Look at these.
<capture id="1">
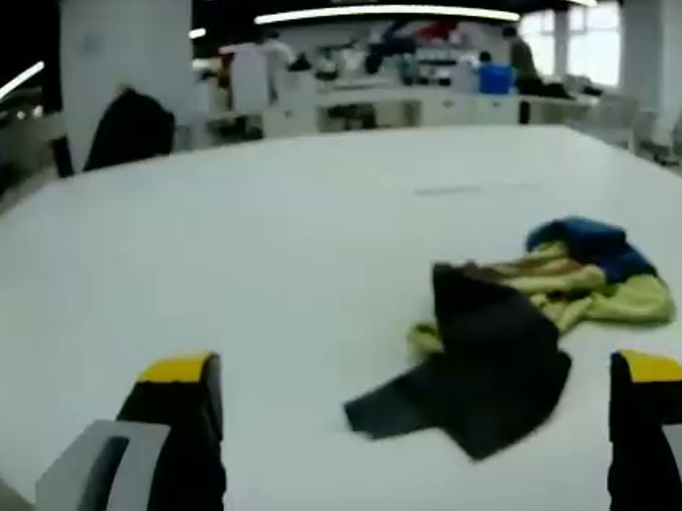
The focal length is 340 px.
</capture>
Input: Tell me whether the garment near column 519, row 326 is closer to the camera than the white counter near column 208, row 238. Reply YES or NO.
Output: YES
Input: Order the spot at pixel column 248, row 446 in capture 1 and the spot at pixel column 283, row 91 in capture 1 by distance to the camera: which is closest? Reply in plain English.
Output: I'd say the spot at pixel column 248, row 446 in capture 1.
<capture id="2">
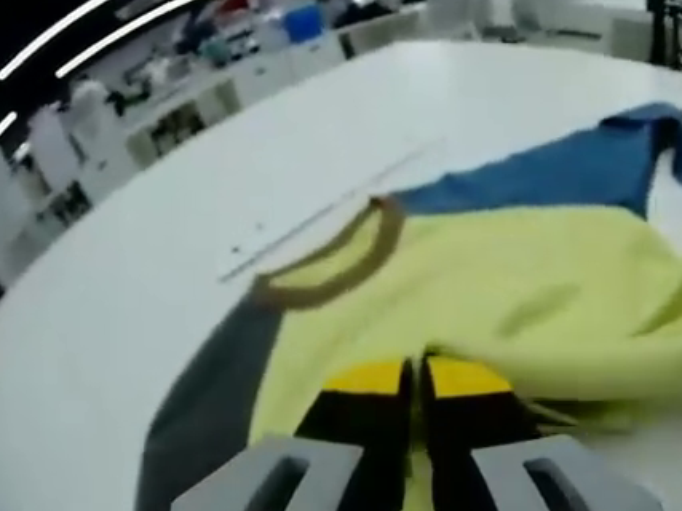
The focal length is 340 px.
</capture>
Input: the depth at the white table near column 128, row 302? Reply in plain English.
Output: Estimated at 323 millimeters.
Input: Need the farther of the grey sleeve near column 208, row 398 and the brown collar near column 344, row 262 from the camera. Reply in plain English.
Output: The brown collar is farther.
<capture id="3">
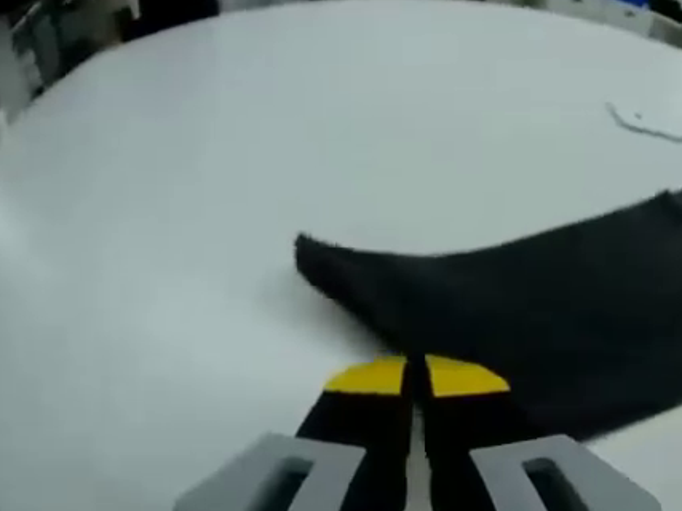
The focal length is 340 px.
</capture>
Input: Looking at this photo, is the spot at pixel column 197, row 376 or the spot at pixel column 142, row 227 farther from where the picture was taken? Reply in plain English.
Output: The more distant is the spot at pixel column 142, row 227.
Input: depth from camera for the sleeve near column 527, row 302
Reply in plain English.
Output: 133 millimeters, roughly.
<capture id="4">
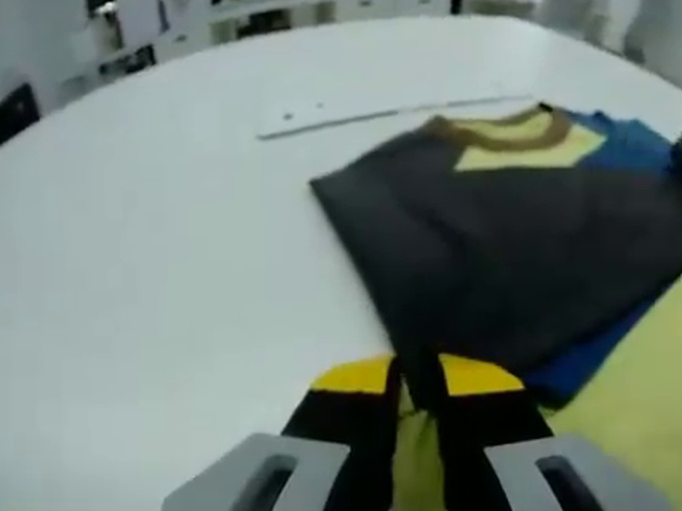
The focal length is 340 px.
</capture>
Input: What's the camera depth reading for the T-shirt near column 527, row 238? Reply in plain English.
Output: That's 154 millimeters.
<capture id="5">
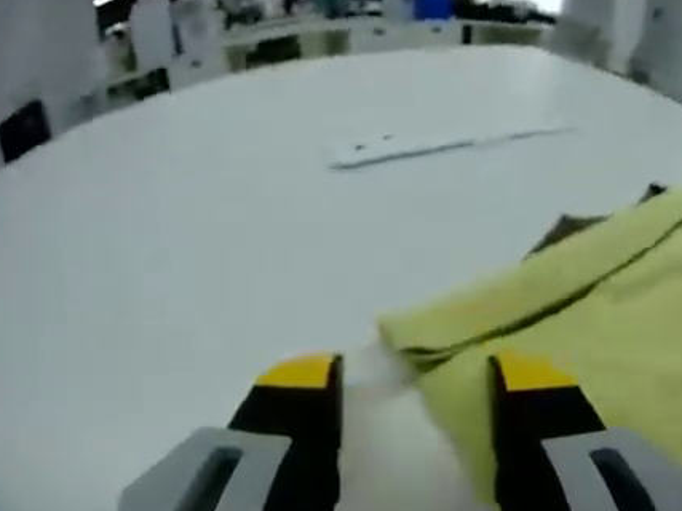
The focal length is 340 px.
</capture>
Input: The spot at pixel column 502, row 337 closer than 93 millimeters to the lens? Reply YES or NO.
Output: NO
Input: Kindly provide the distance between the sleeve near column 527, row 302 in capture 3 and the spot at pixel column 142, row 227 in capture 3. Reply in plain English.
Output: My estimate is 246 millimeters.
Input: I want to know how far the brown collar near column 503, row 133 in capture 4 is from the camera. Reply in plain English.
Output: Estimated at 232 millimeters.
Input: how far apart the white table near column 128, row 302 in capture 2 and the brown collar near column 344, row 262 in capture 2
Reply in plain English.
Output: I get 259 millimeters.
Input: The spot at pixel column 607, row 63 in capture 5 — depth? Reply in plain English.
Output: About 2272 millimeters.
